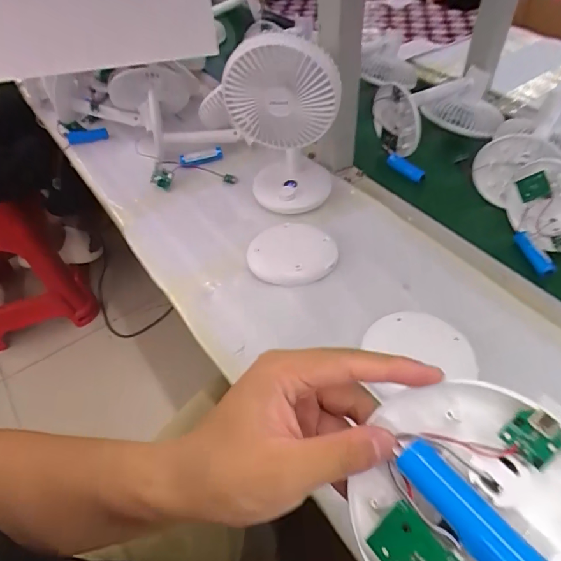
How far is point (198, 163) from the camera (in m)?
0.637
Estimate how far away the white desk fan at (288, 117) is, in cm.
50.4
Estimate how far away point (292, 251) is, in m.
0.503
